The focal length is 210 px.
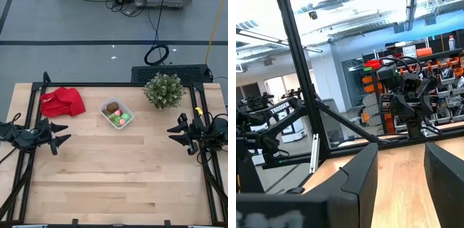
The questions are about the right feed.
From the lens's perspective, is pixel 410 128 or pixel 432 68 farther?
pixel 432 68

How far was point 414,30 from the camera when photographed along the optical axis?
5.14 meters

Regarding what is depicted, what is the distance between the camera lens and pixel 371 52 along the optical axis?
5.46 m

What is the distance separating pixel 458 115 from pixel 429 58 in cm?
72.5

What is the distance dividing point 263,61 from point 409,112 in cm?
548.4

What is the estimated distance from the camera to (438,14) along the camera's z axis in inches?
194.46

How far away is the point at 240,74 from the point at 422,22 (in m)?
4.65

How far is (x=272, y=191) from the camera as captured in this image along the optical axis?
2921 mm

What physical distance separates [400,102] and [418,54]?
1.99 meters

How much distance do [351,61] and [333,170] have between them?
5096 millimetres

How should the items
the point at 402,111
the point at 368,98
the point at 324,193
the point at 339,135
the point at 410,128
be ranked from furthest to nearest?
the point at 368,98
the point at 339,135
the point at 410,128
the point at 402,111
the point at 324,193

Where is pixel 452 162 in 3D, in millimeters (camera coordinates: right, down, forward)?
(39, 18, 74)

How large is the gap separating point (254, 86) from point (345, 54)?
2366mm

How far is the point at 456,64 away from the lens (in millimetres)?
2156

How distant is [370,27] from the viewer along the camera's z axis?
5328 mm

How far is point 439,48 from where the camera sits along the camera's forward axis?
13.328ft

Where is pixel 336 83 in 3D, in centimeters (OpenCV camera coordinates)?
(-32.3, -82.1, 560.2)

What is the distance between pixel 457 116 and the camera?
2216mm

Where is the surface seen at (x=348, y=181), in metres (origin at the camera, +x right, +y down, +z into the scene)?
(0.000, 0.021, 0.066)

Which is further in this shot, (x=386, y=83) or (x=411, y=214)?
(x=386, y=83)

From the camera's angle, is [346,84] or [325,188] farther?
[346,84]

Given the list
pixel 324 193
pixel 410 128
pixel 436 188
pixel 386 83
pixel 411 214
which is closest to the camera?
pixel 324 193

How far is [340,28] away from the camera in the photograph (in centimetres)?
541.8
